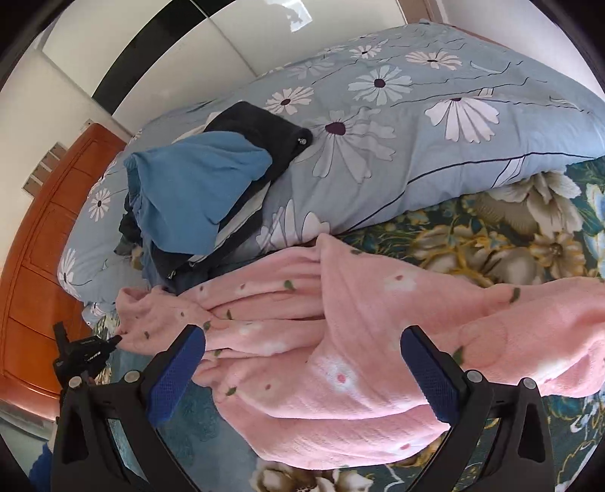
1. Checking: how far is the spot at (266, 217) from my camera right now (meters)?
Approximately 0.338 m.
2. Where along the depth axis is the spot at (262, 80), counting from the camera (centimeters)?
It's roughly 78.7 cm from the lens.
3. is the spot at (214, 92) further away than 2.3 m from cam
no
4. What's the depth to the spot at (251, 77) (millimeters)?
About 1063 mm.
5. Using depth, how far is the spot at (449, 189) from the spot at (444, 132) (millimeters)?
The distance is about 79 mm.
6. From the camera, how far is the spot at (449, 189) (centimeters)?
22.8 cm from the camera.
